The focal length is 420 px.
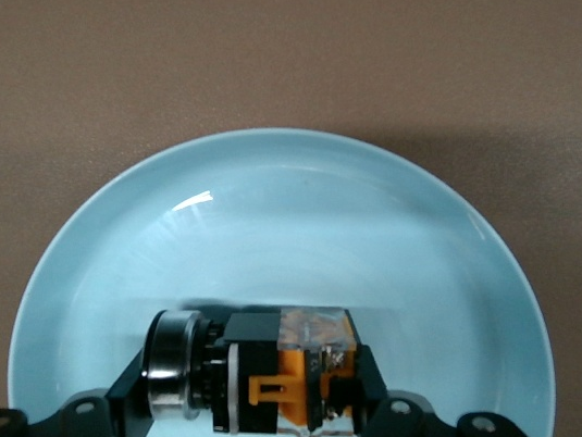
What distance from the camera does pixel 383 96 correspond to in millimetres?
149

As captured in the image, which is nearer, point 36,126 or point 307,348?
point 307,348

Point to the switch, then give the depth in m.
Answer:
(284, 375), 0.123 m

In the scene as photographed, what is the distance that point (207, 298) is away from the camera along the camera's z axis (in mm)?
151

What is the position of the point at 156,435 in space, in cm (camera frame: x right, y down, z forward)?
(-5.1, 8.2, 15.7)

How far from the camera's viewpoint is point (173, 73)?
15.0 cm

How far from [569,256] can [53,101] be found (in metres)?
0.197

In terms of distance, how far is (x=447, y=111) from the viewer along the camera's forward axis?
14.9cm

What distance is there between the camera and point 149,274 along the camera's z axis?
15.0 centimetres

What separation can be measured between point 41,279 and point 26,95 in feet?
0.225

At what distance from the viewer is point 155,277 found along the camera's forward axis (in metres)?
0.150

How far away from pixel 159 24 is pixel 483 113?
11.9cm

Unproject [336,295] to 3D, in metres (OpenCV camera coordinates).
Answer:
(0.016, 0.027, 0.149)

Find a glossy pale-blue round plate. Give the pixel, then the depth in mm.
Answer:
(94, 267), 147 mm

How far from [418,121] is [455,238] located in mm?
43

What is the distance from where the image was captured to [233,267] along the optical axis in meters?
0.149

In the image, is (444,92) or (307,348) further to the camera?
(444,92)

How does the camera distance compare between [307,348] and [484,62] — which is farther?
[484,62]

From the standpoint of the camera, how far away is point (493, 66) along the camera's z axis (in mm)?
148
